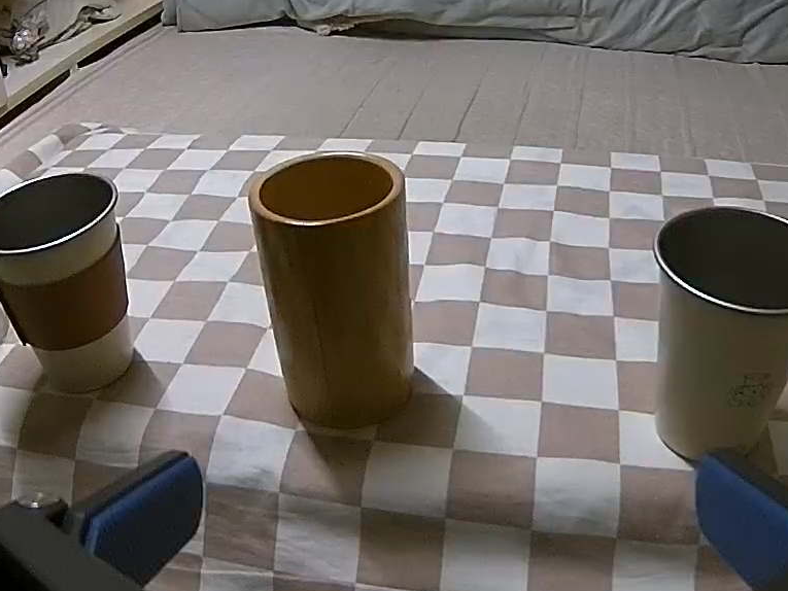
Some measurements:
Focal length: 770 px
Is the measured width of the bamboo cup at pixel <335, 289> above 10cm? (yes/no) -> no
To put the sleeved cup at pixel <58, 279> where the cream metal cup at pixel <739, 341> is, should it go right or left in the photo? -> right
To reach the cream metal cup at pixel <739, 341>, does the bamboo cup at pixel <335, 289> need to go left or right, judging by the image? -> right
